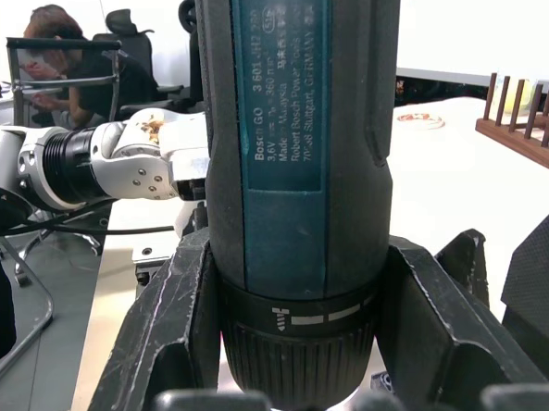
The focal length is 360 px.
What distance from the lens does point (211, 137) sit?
0.068 meters

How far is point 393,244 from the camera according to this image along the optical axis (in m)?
0.081

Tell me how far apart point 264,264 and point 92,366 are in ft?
0.756

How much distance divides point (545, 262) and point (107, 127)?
0.263 meters

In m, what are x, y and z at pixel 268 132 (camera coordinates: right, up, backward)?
(-0.001, 0.012, -0.060)

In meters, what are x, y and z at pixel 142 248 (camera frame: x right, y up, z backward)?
(-0.073, -0.024, -0.200)

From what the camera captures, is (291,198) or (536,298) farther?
(536,298)

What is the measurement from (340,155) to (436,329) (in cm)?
3.2

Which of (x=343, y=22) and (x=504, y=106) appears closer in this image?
(x=343, y=22)

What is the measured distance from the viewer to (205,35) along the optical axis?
6.2 centimetres

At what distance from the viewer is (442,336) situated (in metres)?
0.059

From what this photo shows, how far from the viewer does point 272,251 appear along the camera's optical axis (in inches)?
2.57

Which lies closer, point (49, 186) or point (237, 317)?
point (237, 317)

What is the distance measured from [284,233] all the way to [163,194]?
221 mm

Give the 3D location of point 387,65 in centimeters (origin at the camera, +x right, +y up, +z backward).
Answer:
(1.9, 2.4, -6.2)

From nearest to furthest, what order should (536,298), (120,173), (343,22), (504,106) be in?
(343,22), (536,298), (120,173), (504,106)

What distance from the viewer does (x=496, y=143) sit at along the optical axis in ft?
1.884

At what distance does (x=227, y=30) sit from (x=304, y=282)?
0.148 feet

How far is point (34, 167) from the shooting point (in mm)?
254

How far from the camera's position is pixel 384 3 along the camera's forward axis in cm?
5.9

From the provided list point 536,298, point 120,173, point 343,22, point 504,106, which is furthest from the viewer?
point 504,106

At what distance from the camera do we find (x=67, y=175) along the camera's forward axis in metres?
0.259
